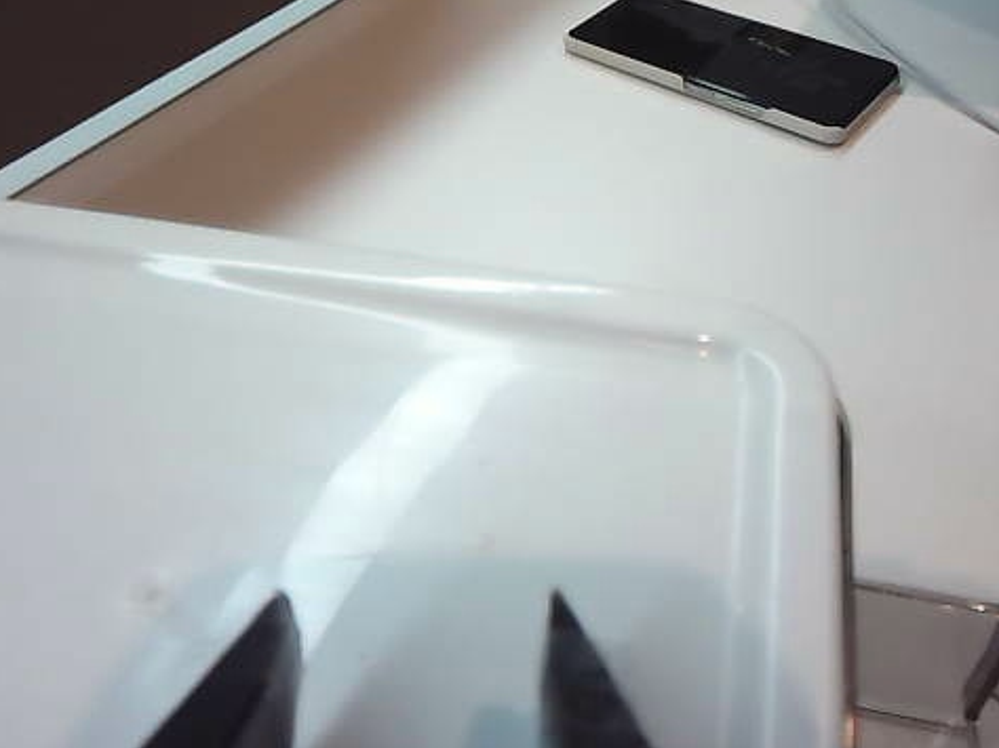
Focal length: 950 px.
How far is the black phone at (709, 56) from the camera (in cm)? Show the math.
Actual size ≈ 15.7 cm
Opposite edges: (589, 20), (873, 107)
Size in the image = √((873 − 589)² + (107 − 20)²) = 297 px
Depth = focal length × actual size ÷ size in the image = 950 × 15.7 ÷ 297 = 50.2 cm
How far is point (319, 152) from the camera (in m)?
0.455
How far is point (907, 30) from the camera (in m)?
0.522
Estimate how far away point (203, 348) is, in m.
0.150
